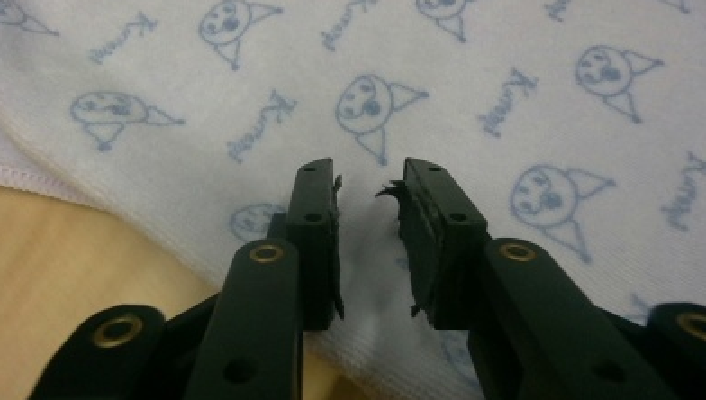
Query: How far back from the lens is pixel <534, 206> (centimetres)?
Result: About 13.6 cm.
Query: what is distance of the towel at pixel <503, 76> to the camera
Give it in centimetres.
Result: Depth: 16.3 cm.
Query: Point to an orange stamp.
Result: The camera can't see the orange stamp from here.
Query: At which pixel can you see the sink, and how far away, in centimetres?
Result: There isn't a sink in this view.
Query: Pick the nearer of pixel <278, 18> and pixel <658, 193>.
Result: Pixel <658, 193> is closer.
